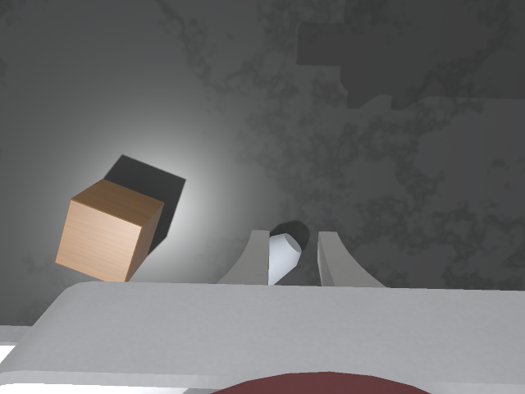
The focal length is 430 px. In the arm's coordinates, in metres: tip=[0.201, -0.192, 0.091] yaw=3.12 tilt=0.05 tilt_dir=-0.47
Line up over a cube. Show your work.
Cube: pixel (108, 231)
Where the gripper would land: (295, 171)
Error right in the picture ≈ -0.090 m
Error up in the picture ≈ -0.024 m
Picture right, in the arm's axes = (cos(yaw), sin(yaw)) = (cos(3.12), sin(3.12)) = (-1.000, 0.022)
Picture up, in the arm's axes = (-sin(yaw), cos(yaw)) = (-0.022, -1.000)
Move = error right * picture right + error up * picture up = -0.090 * (-1.000, 0.022) + (-0.024) * (-0.022, -1.000) = (0.091, 0.022) m
Target = tip + move = (0.201, -0.192) + (0.091, 0.022) = (0.292, -0.170) m
Length of the move = sqrt(0.091^2 + 0.022^2) = 0.094 m
Already lined up (within 0.02 m)? 0.094 >= 0.02, so no
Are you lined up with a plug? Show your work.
Plug: pixel (282, 256)
Where the gripper would land: (295, 171)
Error right in the picture ≈ -0.005 m
Error up in the picture ≈ -0.041 m
Picture right, in the arm's axes = (cos(yaw), sin(yaw)) = (cos(3.12), sin(3.12)) = (-1.000, 0.022)
Picture up, in the arm's axes = (-sin(yaw), cos(yaw)) = (-0.022, -1.000)
Move = error right * picture right + error up * picture up = -0.005 * (-1.000, 0.022) + (-0.041) * (-0.022, -1.000) = (0.006, 0.041) m
Target = tip + move = (0.201, -0.192) + (0.006, 0.041) = (0.207, -0.151) m
Length of the move = sqrt(0.006^2 + 0.041^2) = 0.041 m
Lined up (within 0.02 m)? 0.041 >= 0.02, so no
